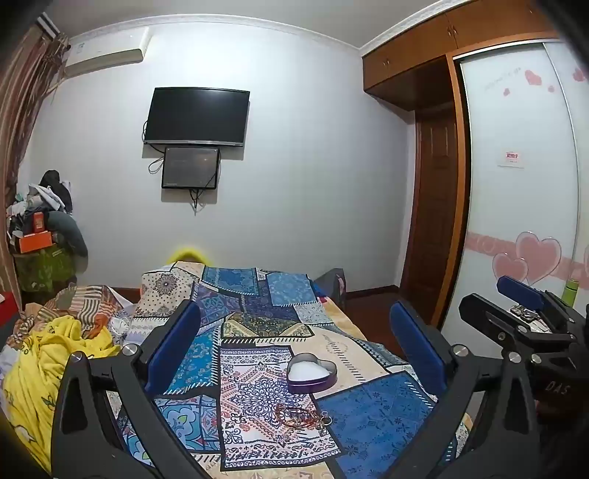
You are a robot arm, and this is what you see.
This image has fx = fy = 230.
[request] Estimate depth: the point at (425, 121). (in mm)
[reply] 1836 millimeters.
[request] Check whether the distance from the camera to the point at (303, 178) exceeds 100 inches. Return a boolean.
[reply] False
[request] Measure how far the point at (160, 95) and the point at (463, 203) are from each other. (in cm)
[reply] 206.1 centimeters.
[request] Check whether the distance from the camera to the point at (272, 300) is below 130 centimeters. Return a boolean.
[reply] True
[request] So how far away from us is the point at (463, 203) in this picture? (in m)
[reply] 0.997 meters.
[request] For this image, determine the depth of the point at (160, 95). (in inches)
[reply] 45.6 inches.
